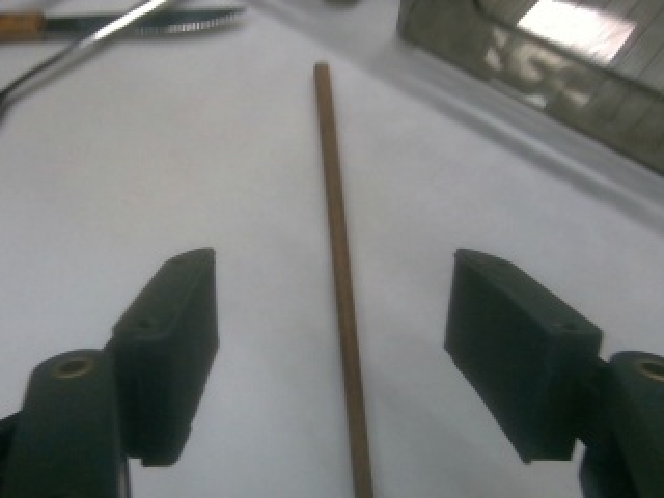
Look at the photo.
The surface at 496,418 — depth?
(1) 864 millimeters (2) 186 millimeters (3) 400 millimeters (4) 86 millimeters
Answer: 4
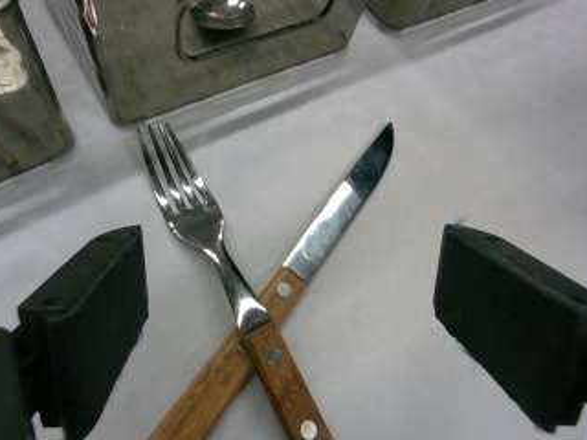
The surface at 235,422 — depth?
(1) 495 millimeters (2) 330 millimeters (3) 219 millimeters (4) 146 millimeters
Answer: 4
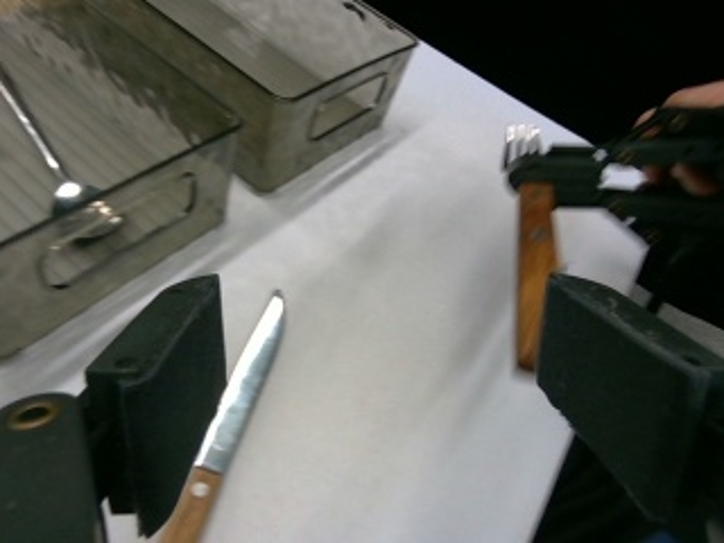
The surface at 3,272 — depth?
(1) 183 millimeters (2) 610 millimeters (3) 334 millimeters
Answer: 1
